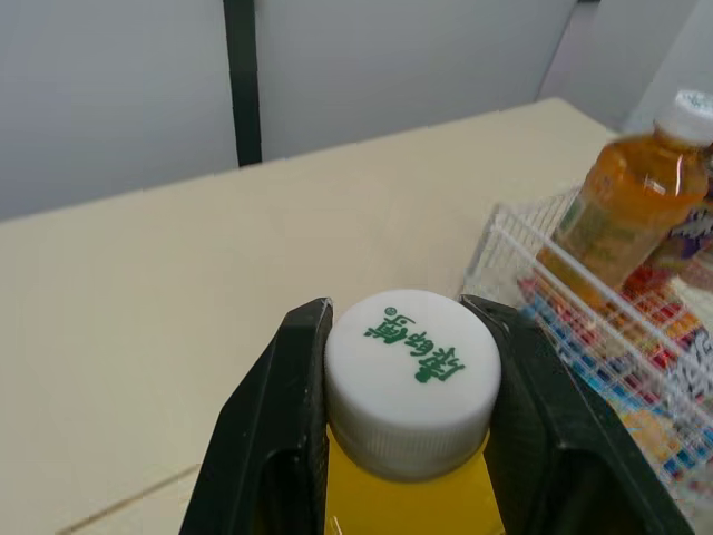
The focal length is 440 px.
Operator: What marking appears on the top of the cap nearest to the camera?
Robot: Green Chinese characters
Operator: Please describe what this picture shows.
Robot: A black gripper holds a bottle with a white cap above a cream-coloured surface, with a white wire basket containing a bottle of amber liquid and colourful packages to the right.
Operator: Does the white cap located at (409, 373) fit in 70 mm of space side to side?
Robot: Yes.
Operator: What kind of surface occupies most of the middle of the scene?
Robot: It is a plain, cream-coloured flat surface resembling a tabletop.
